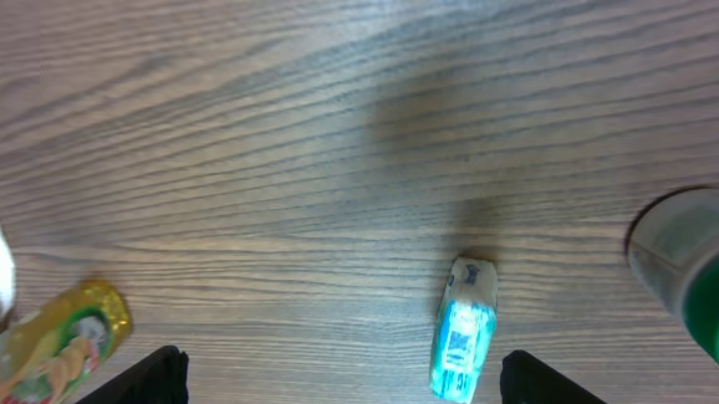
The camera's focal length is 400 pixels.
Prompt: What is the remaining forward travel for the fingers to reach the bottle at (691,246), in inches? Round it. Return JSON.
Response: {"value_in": 4}

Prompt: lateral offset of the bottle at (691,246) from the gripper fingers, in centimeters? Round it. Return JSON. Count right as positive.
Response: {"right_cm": 16}

